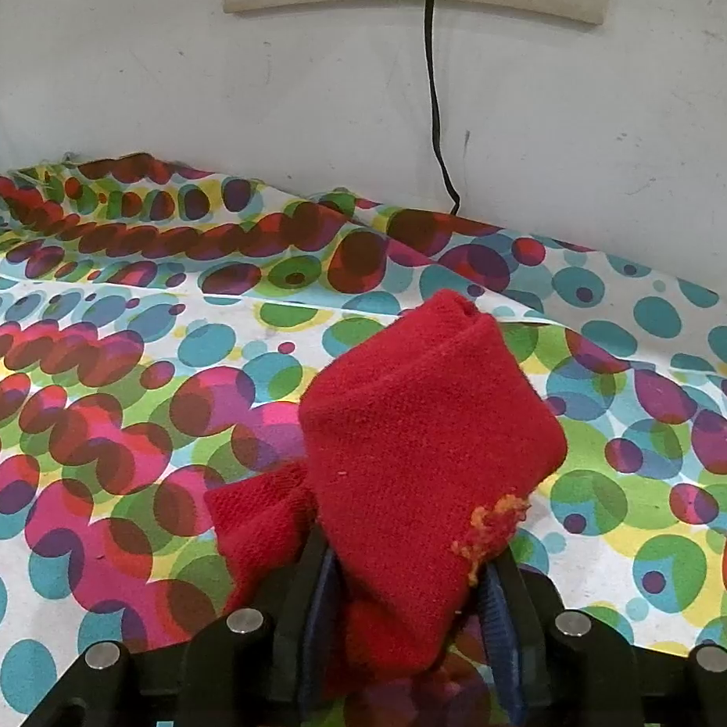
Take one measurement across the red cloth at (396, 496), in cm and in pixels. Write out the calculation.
Actual size: about 5.0 cm
Endpoints: (298, 406), (479, 572)
Apparent size = sqrt((479 - 298)^2 + (572 - 406)^2) = 246 px
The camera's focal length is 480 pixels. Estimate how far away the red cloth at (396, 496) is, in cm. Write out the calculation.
Depth = focal length * actual size / apparent size = 480 * 5.0 / 246 = 9.8 cm
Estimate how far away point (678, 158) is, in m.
0.167
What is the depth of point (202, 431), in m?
0.153
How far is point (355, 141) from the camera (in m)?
0.208
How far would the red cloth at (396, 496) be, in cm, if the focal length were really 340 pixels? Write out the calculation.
Depth = focal length * actual size / apparent size = 340 * 5.0 / 246 = 6.9 cm
